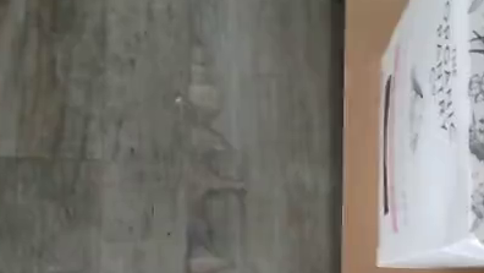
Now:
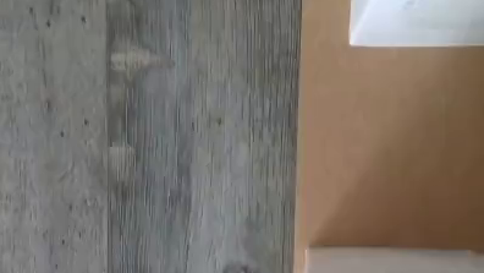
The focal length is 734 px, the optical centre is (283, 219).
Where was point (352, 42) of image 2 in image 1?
[379, 264]
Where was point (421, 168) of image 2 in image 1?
out of view
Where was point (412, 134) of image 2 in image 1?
out of view
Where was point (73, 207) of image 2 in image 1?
out of view
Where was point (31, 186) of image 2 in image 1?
out of view
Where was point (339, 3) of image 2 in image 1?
[369, 237]
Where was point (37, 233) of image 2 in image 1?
out of view
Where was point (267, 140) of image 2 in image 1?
out of view
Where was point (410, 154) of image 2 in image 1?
out of view
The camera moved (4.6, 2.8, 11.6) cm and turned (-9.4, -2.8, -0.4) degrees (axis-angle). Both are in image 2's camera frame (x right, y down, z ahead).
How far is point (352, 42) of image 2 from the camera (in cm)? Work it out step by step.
Match in image 1: (379, 264)
Lens distortion: small
With the camera's turn undone = (379, 264) rotated by (9.4, 2.8, 0.4) degrees = (416, 144)
Disparity in y = 144 - 42 = 102 px
Pixels from centre = 144 - 219 = -75 px
Depth = (focal length * move down - pixels from centre * move ahead) / disparity = (734 * 2.8 - (-75) * 11.6) / 102 = (2055.2 - (-870)) / 102 = 2925.2 / 102 = 28.7 cm
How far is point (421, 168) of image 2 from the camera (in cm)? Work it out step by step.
Match in image 1: out of view, so can't triangulate
Depth: about 29.0 cm
